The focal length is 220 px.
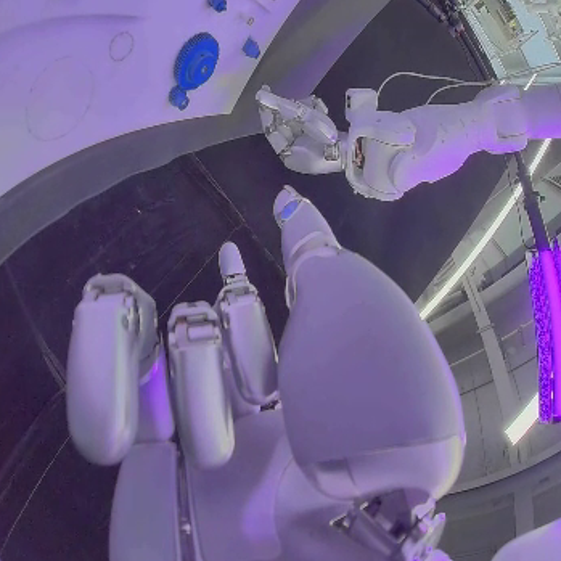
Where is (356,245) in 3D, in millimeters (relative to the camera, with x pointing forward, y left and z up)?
(1134, -412, 156)

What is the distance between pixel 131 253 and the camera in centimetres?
69.9

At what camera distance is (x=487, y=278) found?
7.124ft

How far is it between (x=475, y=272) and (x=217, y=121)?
3398mm

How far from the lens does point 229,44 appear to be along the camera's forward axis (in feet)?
0.731

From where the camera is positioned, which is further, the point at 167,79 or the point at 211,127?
the point at 211,127

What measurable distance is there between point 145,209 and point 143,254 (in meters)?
0.155

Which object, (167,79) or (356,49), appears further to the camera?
(356,49)

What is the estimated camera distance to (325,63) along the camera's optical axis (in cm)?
52.2

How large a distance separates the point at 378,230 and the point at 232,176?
0.805 metres

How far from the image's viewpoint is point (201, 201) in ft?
3.096

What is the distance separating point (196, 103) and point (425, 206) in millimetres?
1213

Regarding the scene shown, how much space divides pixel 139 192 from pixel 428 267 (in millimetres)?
1569

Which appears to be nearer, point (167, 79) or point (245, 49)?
point (167, 79)

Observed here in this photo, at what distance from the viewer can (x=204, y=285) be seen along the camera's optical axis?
0.864 m

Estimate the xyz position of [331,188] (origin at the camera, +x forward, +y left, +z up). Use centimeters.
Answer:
(103.6, -25.6, 37.1)

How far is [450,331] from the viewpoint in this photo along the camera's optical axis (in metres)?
2.316

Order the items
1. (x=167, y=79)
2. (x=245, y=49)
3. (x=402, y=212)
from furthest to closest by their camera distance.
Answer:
(x=402, y=212) > (x=245, y=49) > (x=167, y=79)

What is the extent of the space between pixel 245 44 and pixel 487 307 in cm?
345.0

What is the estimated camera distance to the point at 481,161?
0.894 m

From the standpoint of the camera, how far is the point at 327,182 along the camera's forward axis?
1.022m

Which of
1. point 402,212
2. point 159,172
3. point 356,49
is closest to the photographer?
point 356,49

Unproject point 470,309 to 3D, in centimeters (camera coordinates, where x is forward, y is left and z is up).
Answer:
(218.0, -249.8, -31.5)
